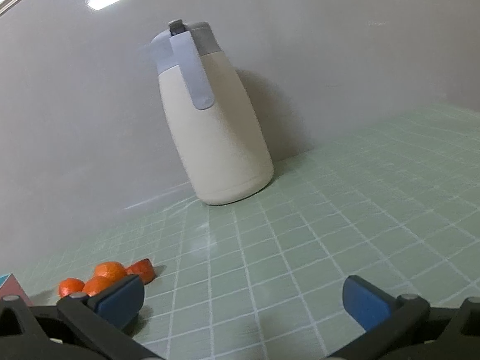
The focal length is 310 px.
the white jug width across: 12 cm
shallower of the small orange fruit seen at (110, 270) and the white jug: the small orange fruit
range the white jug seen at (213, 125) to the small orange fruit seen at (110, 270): 22 cm
